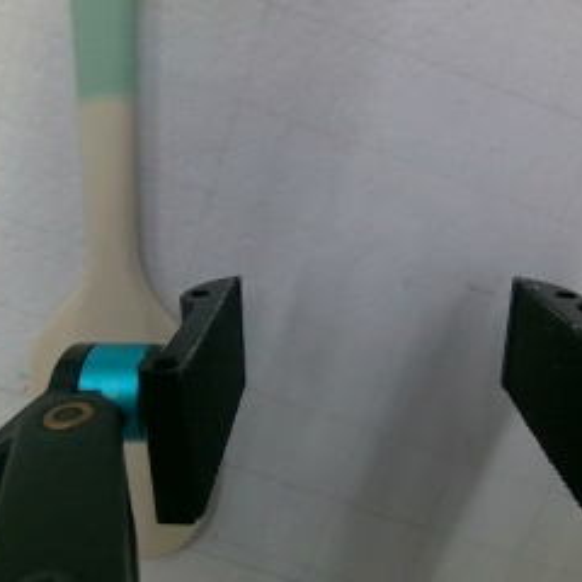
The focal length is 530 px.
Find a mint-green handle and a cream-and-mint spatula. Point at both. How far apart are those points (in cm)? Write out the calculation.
Mint-green handle: pixel (90, 30), depth ≈ 10.4 cm
Cream-and-mint spatula: pixel (112, 311), depth ≈ 11.5 cm
Offset across the image ≈ 5.7 cm
Depth offset = 11.5 - 10.4 = 1.1 cm
Total distance = √(offset across the image² + depth offset²) = √(5.7² + 1.1²) = 5.8 cm
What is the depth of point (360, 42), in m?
0.105
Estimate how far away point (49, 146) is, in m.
0.110
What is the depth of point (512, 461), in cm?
12.3
